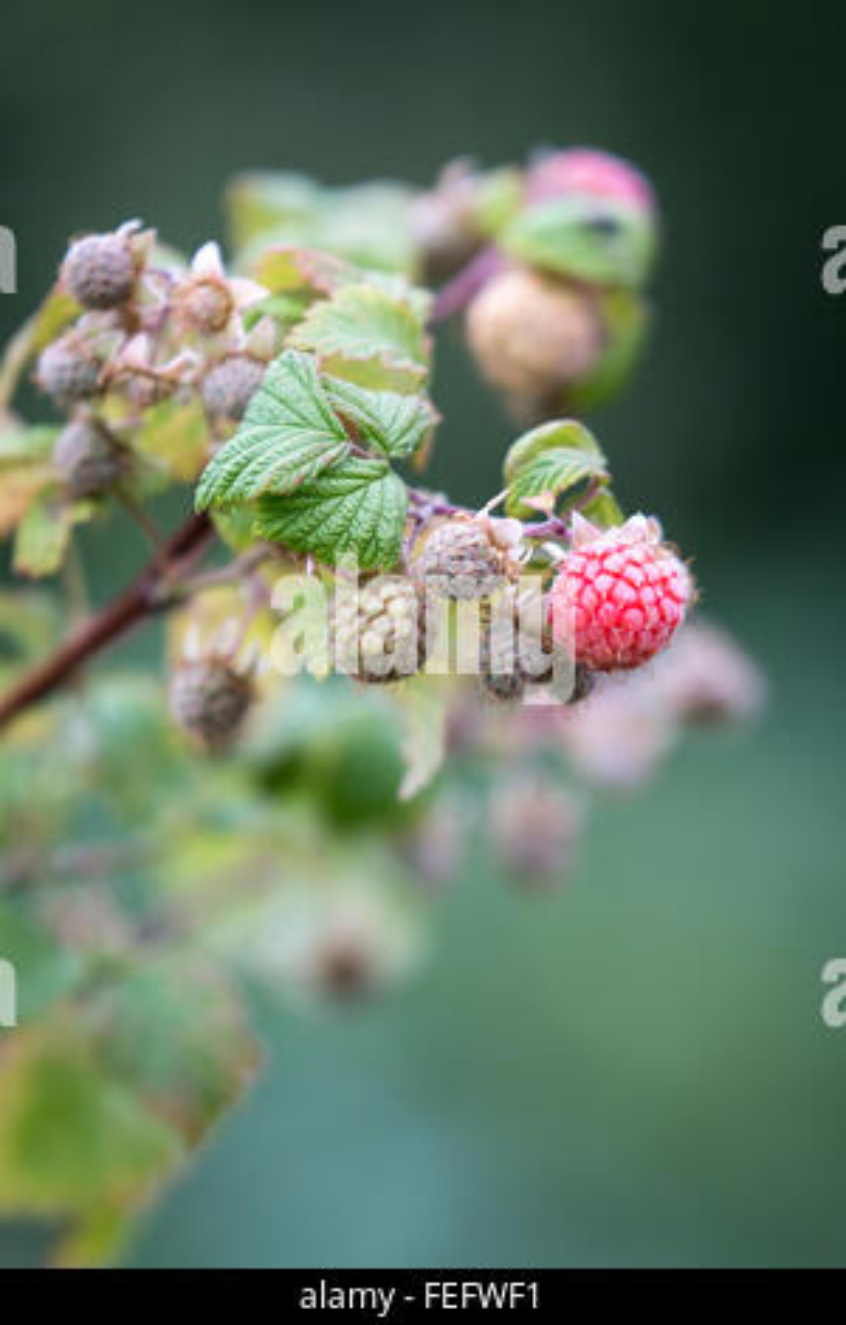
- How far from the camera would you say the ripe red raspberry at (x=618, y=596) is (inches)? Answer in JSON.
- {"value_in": 10.2}
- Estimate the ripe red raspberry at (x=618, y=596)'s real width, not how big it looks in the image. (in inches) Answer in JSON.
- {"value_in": 0.7}
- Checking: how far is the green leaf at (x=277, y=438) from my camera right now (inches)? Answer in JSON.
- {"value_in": 10.5}
